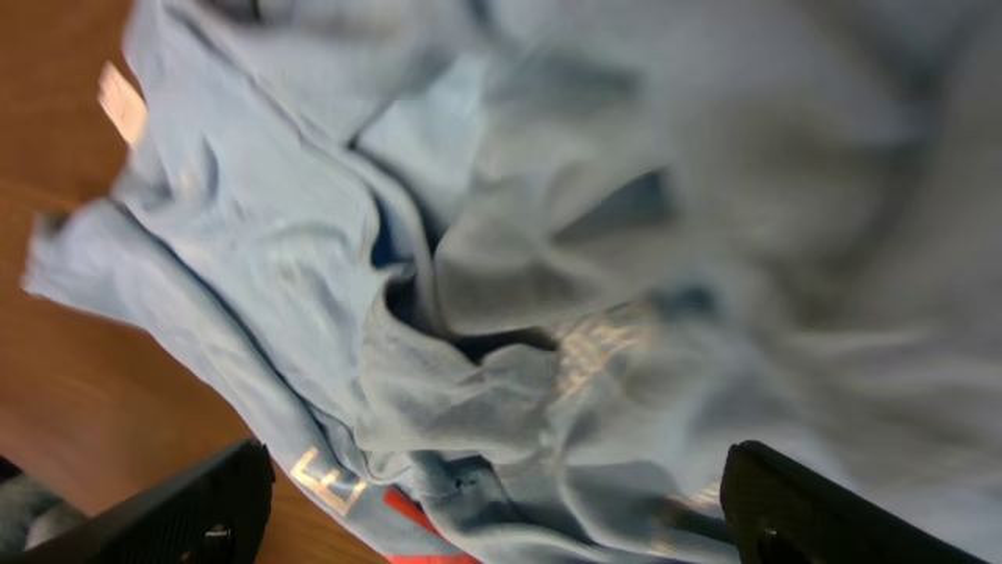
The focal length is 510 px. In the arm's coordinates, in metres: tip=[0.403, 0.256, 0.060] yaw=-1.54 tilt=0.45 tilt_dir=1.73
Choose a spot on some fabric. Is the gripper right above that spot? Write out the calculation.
Fabric: pixel (551, 243)
Going straight down, the gripper lands at: (596, 306)
Gap right in the picture ≈ -0.014 m
Gap up in the picture ≈ 0.017 m
Picture right, in the arm's axes = (cos(yaw), sin(yaw)) = (cos(-1.54), sin(-1.54)) = (0.031, -1.000)
Picture up, in the arm's axes = (-sin(yaw), cos(yaw)) = (1.000, 0.031)
Move = gap right * picture right + gap up * picture up = -0.014 * (0.031, -1.000) + 0.017 * (1.000, 0.031) = (0.017, 0.015) m
Target = tip + move = (0.403, 0.256) + (0.017, 0.015) = (0.420, 0.271) m
Length of the move = sqrt(0.017^2 + 0.015^2) = 0.023 m
Lined up (within 0.02 m)? 0.023 >= 0.02, so no
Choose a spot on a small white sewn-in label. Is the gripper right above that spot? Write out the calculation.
Small white sewn-in label: pixel (122, 104)
Going straight down, the gripper lands at: (596, 306)
Gap right in the picture ≈ -0.208 m
Gap up in the picture ≈ 0.041 m
Picture right, in the arm's axes = (cos(yaw), sin(yaw)) = (cos(-1.54), sin(-1.54)) = (0.031, -1.000)
Picture up, in the arm's axes = (-sin(yaw), cos(yaw)) = (1.000, 0.031)
Move = gap right * picture right + gap up * picture up = -0.208 * (0.031, -1.000) + 0.041 * (1.000, 0.031) = (0.035, 0.209) m
Target = tip + move = (0.403, 0.256) + (0.035, 0.209) = (0.438, 0.465) m
Length of the move = sqrt(0.035^2 + 0.209^2) = 0.212 m
Lined up (within 0.02 m)? 0.212 >= 0.02, so no
